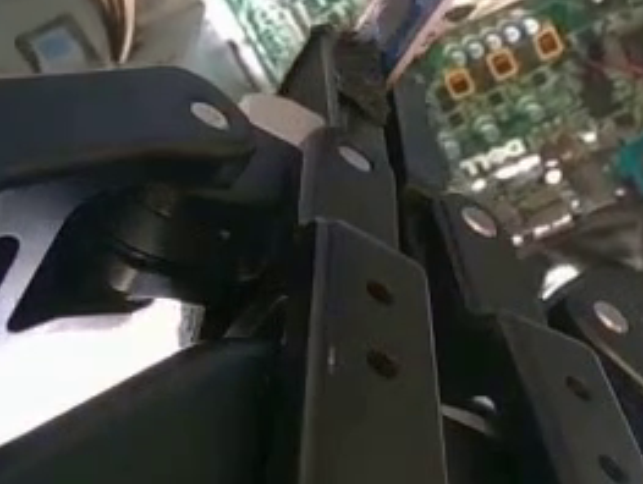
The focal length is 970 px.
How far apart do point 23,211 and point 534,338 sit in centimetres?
5.0

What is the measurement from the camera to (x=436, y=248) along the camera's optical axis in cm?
11.5

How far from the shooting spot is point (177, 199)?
0.106 metres

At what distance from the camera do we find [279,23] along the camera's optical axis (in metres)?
0.359

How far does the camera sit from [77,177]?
93 millimetres

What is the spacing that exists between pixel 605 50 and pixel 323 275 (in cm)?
31.0

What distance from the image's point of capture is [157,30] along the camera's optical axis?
14.11 inches

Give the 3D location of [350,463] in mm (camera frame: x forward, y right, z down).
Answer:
(72, 2, 16)

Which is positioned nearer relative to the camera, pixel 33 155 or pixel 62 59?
pixel 33 155

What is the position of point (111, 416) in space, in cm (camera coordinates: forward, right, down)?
(7.4, -1.6, 1.3)

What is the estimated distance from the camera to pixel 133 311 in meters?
0.109

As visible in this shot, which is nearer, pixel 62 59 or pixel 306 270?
pixel 306 270

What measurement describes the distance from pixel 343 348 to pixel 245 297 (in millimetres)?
29

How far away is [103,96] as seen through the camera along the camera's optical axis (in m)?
0.102

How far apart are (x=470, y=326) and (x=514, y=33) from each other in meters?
0.275

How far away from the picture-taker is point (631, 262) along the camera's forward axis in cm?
32.7

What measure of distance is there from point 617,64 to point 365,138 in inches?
10.71

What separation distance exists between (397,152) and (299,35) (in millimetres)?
238

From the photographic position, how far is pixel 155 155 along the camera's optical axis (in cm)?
9.9

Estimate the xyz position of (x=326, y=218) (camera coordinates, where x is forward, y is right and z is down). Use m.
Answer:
(0.105, 0.001, -0.003)
